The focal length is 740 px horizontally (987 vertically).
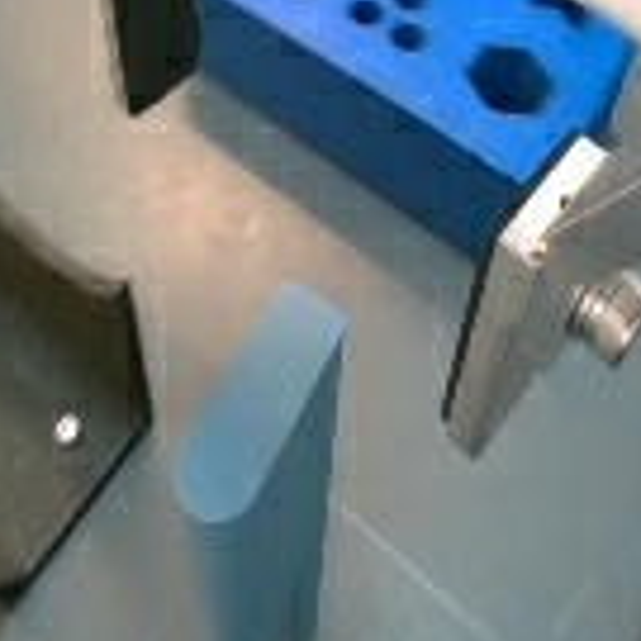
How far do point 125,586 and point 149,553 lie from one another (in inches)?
0.56

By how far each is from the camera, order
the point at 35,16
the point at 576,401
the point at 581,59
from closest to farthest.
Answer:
1. the point at 576,401
2. the point at 581,59
3. the point at 35,16

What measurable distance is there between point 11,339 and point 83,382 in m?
0.042

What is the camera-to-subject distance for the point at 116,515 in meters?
0.313

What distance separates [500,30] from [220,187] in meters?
0.160

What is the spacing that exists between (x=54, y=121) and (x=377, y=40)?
0.619ft

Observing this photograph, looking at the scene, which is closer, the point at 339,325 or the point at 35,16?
the point at 339,325

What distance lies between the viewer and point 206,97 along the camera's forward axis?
44.1 cm

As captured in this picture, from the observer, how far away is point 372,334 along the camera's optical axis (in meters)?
0.365

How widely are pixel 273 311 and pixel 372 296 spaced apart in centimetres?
20.1

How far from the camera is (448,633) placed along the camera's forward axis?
298mm

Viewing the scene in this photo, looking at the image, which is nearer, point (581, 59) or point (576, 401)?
point (576, 401)

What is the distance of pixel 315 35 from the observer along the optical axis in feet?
1.283

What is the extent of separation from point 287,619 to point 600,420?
0.566 feet

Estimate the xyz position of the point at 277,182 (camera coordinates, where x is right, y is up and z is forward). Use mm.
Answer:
(-24, 57, 410)

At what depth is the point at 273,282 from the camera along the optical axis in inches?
14.87

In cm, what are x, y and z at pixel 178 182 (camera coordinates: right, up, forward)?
(-7.9, 5.7, 40.7)

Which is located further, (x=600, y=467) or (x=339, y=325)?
(x=600, y=467)

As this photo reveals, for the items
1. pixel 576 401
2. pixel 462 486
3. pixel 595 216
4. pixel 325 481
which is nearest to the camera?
pixel 595 216

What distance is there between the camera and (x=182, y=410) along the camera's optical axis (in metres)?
0.340

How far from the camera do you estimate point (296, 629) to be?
267 mm

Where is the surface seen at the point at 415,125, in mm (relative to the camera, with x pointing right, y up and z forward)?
(45, 71, 368)

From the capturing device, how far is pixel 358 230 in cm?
39.7
